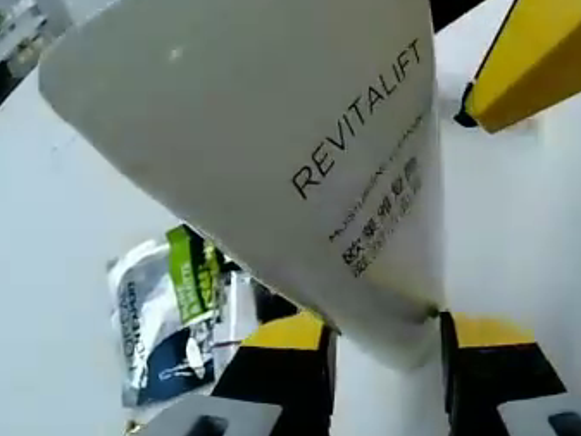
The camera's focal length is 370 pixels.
In camera coordinates, point (559, 238) has a depth of 17.1 cm.
The image puts point (490, 204) at a depth of 20.0 cm.
Measured from the camera, point (111, 328) is 24.2 cm away.
From the lens, point (562, 183) is about 18.7 cm away.
Measured in 3D, the distance from point (559, 238) to point (490, 204) is 4.9 cm.
Comparing point (126, 281) with point (76, 154), the nearer to the camera is point (126, 281).
